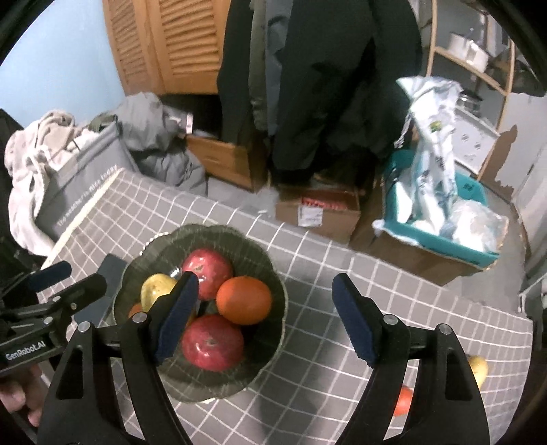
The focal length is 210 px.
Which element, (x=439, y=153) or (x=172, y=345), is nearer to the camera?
(x=172, y=345)

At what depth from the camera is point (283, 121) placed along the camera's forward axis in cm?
41.2

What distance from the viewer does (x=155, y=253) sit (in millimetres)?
299

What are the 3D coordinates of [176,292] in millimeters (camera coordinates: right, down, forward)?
(-40, 32, 87)

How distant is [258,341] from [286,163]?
385 mm

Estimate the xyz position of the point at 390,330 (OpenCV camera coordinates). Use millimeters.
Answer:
(47, 41, 61)

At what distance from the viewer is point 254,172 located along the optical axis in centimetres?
80.4

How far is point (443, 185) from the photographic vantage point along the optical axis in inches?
12.94

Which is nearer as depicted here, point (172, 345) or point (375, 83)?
point (172, 345)

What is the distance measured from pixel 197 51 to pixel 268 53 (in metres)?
0.313

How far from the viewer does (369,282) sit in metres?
0.259

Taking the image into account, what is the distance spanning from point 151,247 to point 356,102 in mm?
527

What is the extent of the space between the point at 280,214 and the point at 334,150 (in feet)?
0.866

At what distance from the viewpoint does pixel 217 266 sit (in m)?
0.256

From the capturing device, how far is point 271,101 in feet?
1.376

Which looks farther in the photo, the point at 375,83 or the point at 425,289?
the point at 375,83

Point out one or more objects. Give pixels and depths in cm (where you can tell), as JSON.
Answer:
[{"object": "bowl", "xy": [270, 342], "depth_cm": 23.3}, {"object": "teal bin", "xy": [444, 219], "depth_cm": 36.1}, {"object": "orange fruit", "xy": [403, 401]}, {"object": "yellow fruit", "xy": [479, 370]}]

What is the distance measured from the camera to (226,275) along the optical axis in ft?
0.861
